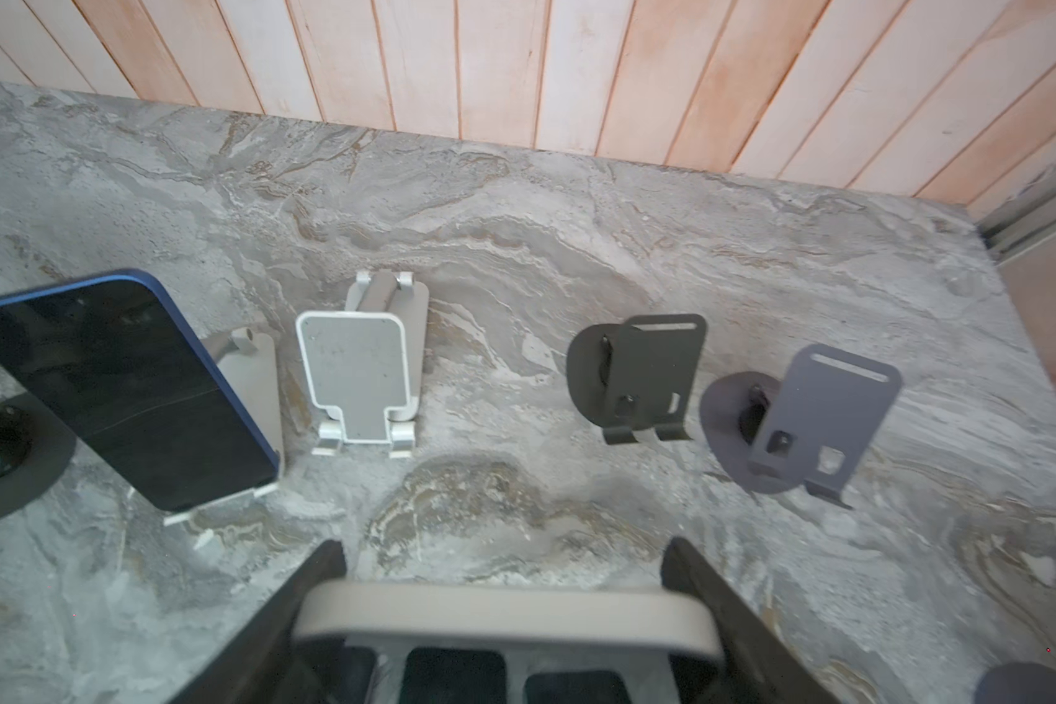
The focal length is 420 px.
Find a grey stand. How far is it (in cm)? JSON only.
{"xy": [775, 428], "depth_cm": 25.5}
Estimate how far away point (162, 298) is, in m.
0.188
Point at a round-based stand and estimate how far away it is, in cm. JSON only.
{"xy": [48, 444], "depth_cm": 29.0}
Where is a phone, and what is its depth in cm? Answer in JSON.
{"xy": [97, 343], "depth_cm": 18.8}
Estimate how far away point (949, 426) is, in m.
0.318
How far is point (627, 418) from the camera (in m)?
0.279
